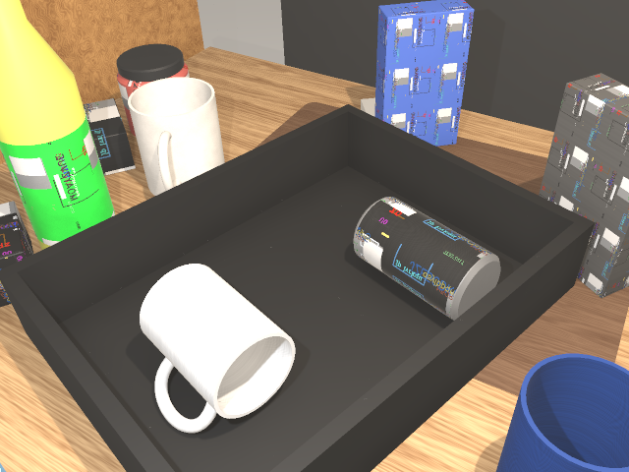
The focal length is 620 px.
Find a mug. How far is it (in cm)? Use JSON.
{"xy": [209, 344], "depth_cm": 42.8}
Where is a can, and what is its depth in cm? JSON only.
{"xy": [426, 256], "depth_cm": 52.5}
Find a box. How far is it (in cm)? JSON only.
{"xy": [423, 67], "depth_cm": 69.8}
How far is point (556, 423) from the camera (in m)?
0.42
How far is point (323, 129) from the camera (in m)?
0.68
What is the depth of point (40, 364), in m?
0.53
